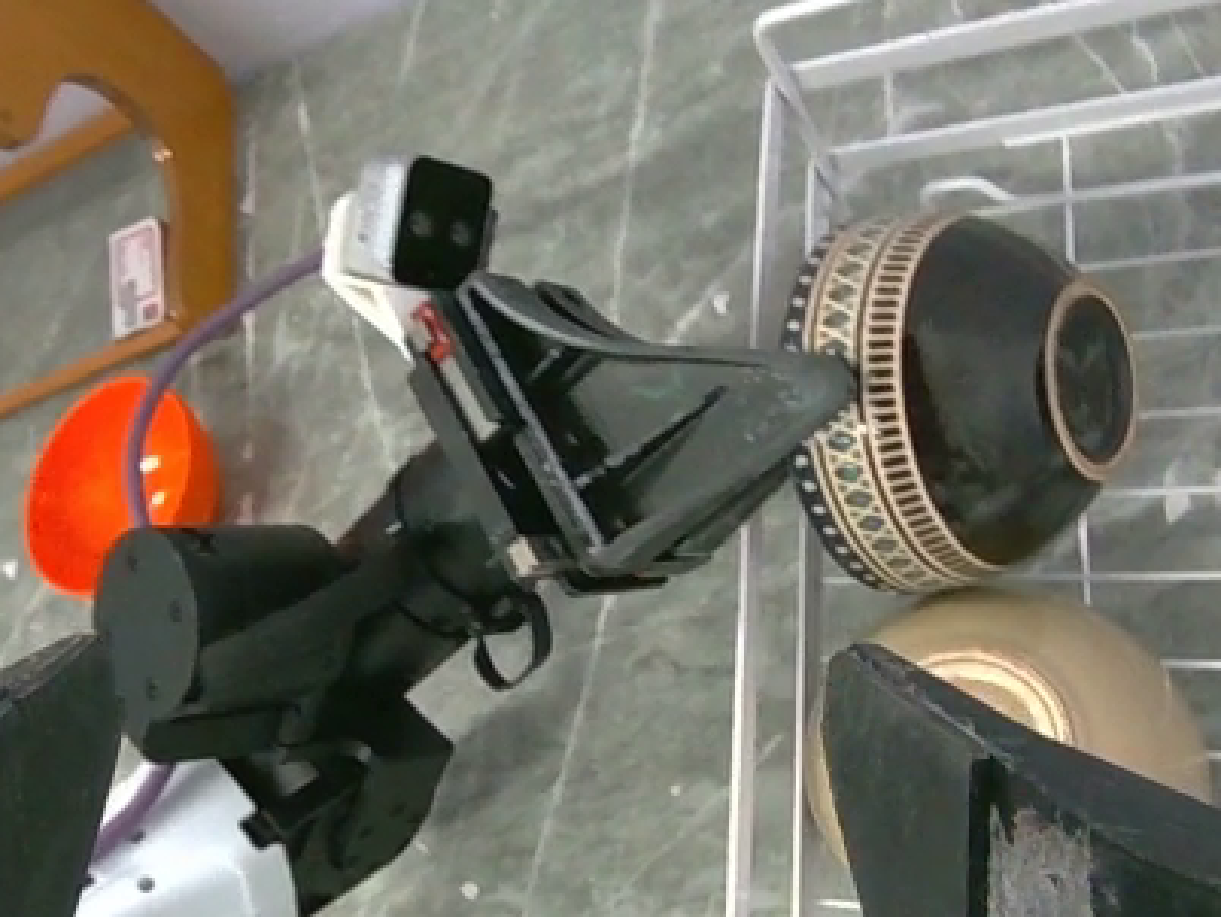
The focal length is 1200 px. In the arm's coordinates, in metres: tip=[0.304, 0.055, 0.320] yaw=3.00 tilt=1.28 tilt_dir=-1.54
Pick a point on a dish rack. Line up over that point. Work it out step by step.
Dish rack: at (1198, 89)
Spot straight below the gripper: (964, 848)
Gap right in the image ≈ 0.116 m
Gap up in the image ≈ 0.264 m
Image right, in the arm's axes = (cos(yaw), sin(yaw)) = (cos(3.00), sin(3.00)) = (-0.990, 0.141)
Image up, in the arm's axes = (-sin(yaw), cos(yaw)) = (-0.141, -0.990)
Move = gap right × image right + gap up × image up = 0.116 × (-0.990, 0.141) + 0.264 × (-0.141, -0.990) = (-0.152, -0.245) m
Goal = tip + move = (0.304, 0.055) + (-0.152, -0.245) = (0.152, -0.190) m
Length of the move = √((-0.152)² + (-0.245)²) = 0.288 m
Already lined up (within 0.02 m)? 0.288 ≥ 0.02, so no
